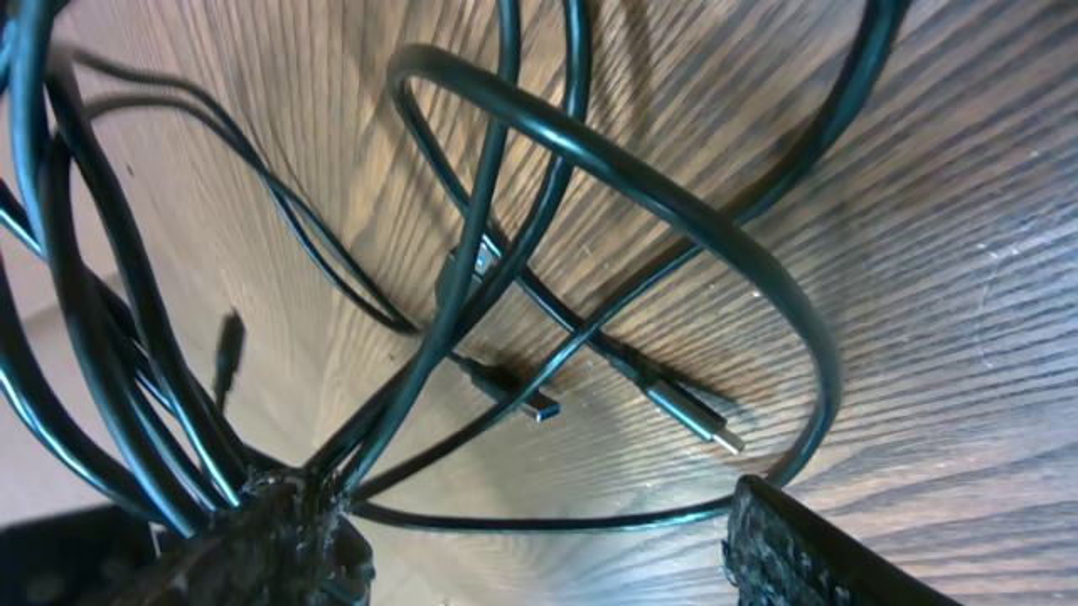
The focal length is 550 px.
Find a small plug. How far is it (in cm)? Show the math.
Pixel: (667, 394)
Opposite edges: (650, 381), (742, 450)
Size in the image = √((742 − 650)² + (450 − 381)²) = 115 px
Real size ≈ 3.2 cm
Depth = focal length × real size ÷ size in the image = 550 × 3.2 ÷ 115 = 15.3 cm
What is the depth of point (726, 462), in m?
0.168
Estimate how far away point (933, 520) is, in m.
0.130
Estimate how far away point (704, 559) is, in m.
0.217
